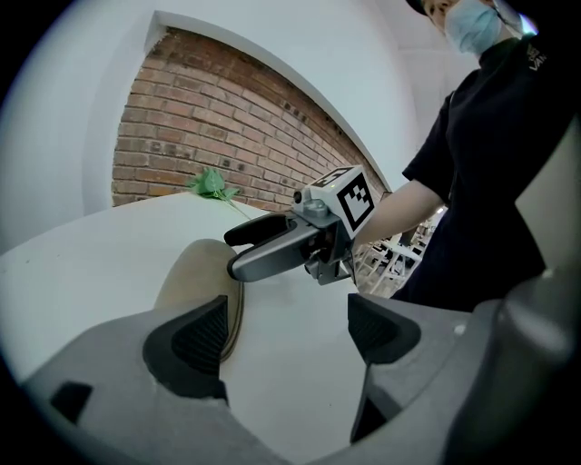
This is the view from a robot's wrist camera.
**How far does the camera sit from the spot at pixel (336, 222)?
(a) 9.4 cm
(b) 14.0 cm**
(b) 14.0 cm

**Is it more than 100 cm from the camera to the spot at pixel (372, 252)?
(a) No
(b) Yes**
(b) Yes

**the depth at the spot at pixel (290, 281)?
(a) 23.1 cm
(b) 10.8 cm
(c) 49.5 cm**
(a) 23.1 cm

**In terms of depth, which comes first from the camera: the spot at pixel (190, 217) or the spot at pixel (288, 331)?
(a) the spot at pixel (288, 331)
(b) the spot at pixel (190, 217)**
(a) the spot at pixel (288, 331)

